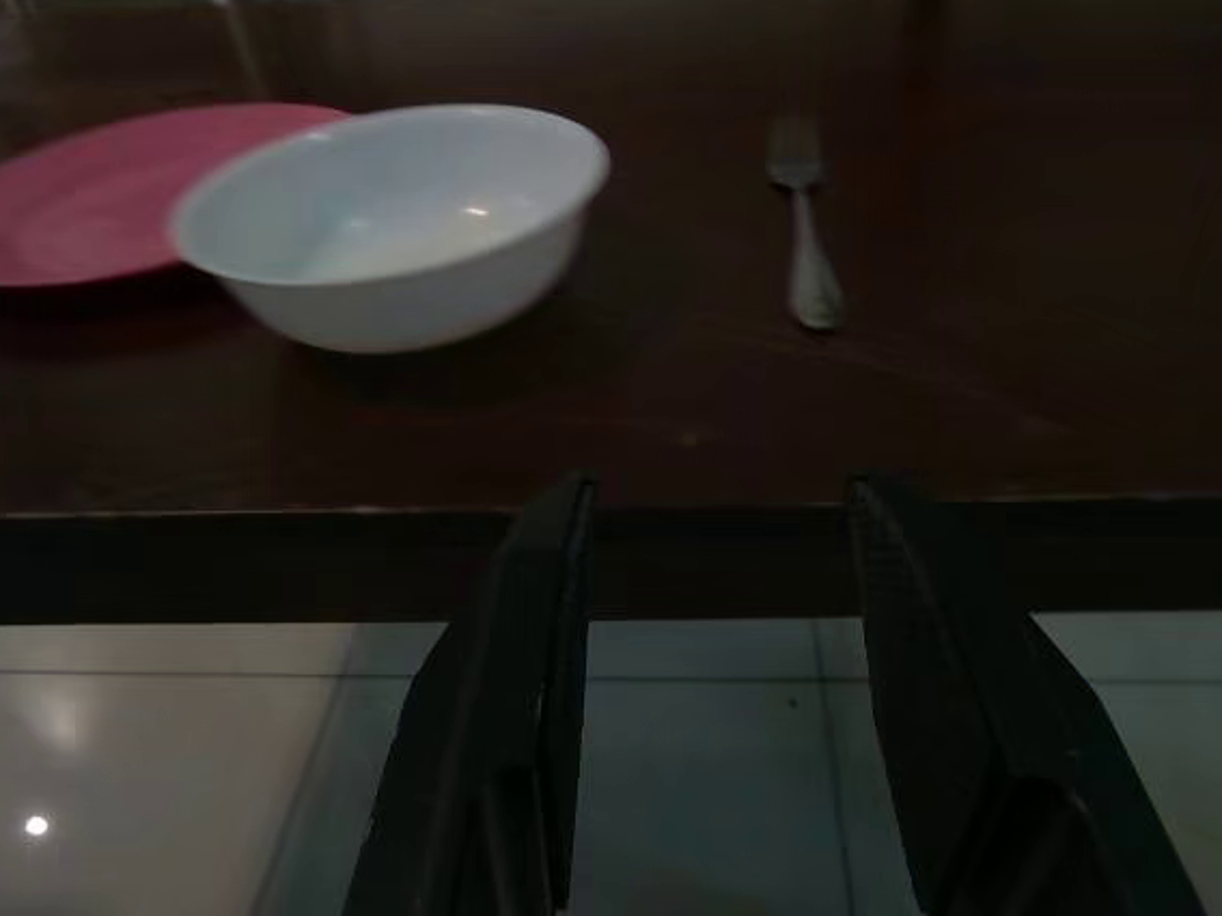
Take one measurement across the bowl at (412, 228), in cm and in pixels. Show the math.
Real size ≈ 13.5 cm
Edges: (185, 261), (592, 203)
Apparent size = sqrt((592 - 185)^2 + (261 - 203)^2) = 411 px
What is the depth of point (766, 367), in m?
0.290
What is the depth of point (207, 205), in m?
0.322
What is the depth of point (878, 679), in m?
0.094
